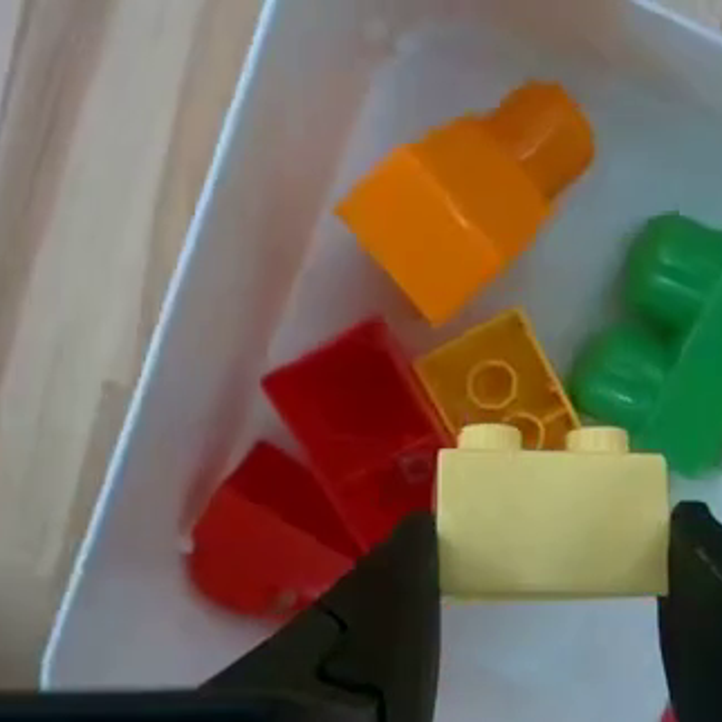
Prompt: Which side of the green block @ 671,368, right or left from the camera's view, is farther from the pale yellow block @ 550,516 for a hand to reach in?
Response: right

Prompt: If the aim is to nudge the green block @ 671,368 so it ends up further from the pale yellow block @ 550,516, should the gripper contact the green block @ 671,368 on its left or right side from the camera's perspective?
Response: left

